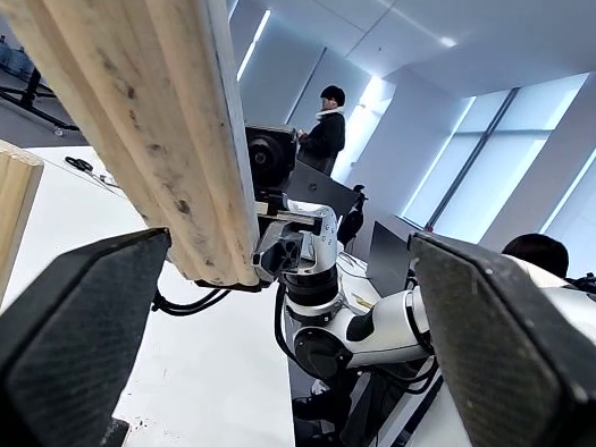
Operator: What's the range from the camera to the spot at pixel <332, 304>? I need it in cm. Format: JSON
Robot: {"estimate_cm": 39.8}
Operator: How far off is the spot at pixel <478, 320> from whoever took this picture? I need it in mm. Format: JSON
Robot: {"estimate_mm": 63}
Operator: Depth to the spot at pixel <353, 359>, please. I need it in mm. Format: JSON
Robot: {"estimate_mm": 397}
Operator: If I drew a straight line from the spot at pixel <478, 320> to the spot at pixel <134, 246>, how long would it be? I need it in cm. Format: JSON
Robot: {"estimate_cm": 7.5}
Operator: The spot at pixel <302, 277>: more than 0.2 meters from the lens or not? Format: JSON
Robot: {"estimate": true}
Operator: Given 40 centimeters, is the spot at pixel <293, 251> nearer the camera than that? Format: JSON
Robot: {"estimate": true}
